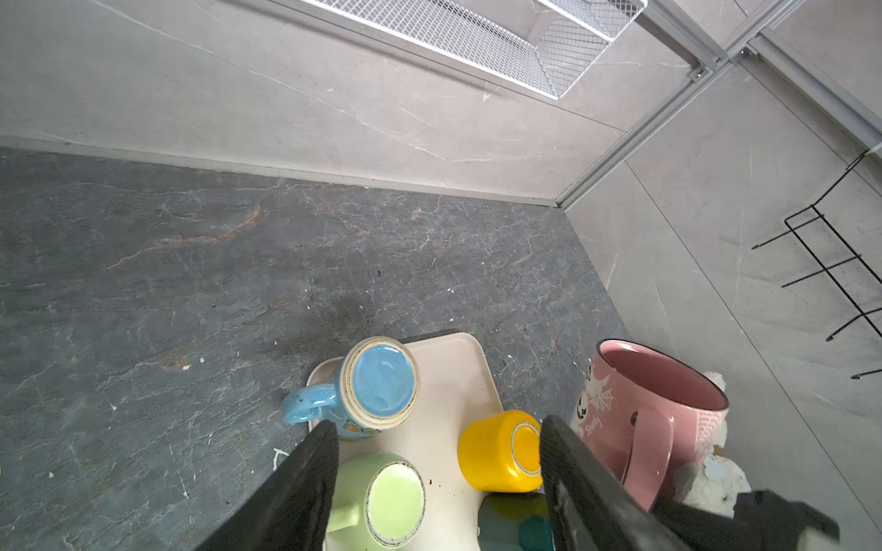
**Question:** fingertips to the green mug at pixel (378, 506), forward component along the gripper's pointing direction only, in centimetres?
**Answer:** 9

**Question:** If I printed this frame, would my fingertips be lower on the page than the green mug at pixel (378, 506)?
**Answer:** no

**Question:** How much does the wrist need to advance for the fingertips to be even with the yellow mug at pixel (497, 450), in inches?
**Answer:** 6

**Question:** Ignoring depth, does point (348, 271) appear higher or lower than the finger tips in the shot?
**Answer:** higher

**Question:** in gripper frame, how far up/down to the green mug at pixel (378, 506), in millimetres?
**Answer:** 205 down

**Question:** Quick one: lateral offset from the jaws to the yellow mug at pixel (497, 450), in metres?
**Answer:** 0.07 right

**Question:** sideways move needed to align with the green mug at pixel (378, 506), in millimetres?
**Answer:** 52 left

